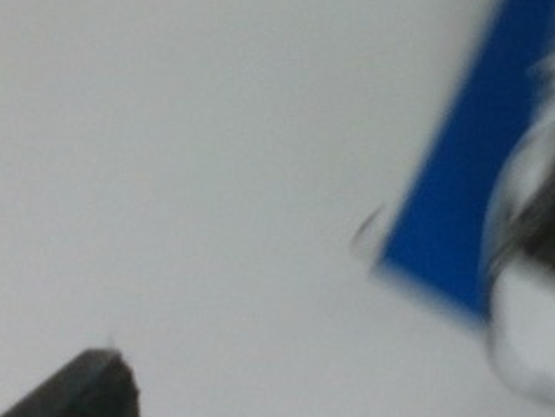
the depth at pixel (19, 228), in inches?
about 16.2 inches
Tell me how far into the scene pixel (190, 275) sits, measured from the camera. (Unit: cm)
about 37.8 centimetres
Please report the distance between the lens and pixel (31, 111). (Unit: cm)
about 38.3 centimetres
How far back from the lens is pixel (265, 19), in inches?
about 12.6 inches
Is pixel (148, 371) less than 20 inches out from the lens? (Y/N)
Y
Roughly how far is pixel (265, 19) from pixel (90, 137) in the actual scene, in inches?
about 3.4 inches
